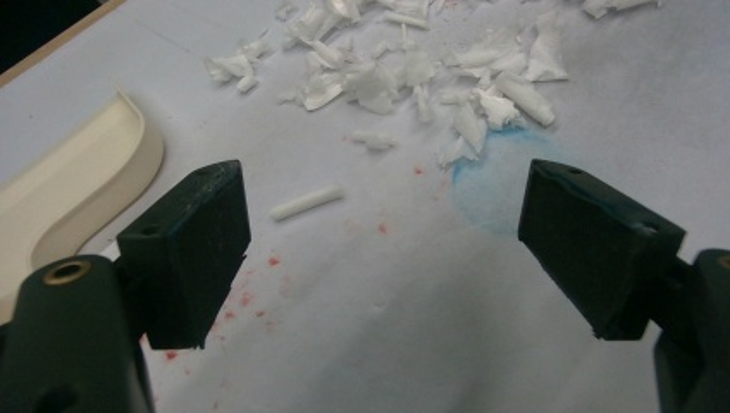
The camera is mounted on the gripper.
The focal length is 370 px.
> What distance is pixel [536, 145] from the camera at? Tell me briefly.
Roughly 14.3 cm.
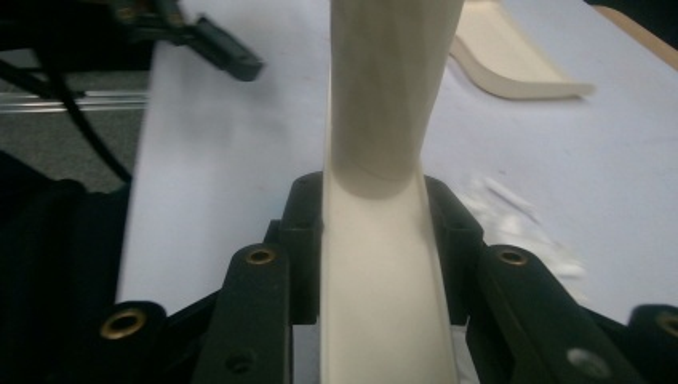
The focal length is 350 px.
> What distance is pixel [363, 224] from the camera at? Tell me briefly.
Roughly 9.0 cm.
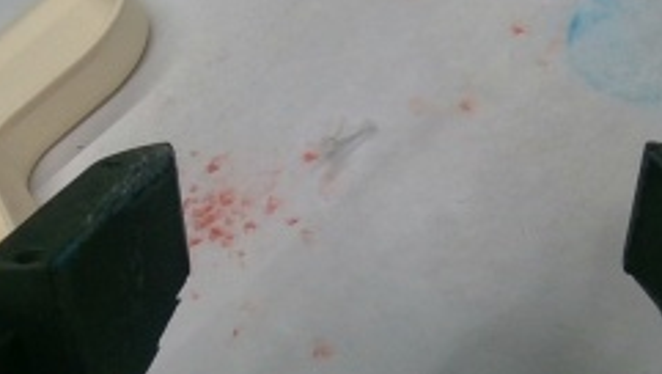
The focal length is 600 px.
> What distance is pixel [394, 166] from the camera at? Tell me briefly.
Roughly 15.5 cm.
